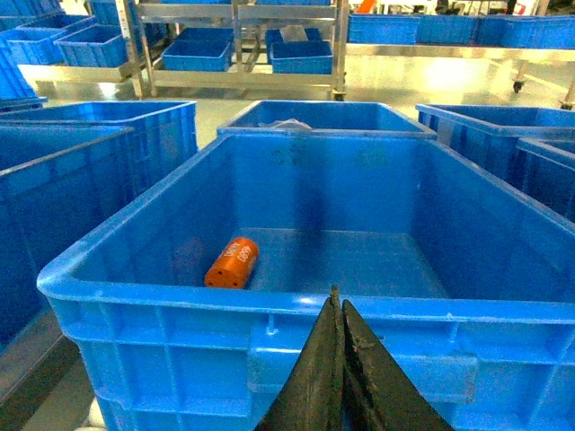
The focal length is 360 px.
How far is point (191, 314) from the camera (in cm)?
16.7
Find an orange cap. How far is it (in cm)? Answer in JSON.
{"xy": [230, 271], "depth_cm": 41.5}
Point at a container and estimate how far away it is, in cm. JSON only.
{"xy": [442, 280], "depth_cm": 45.1}
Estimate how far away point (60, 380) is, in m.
0.324
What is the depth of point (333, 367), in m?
0.071
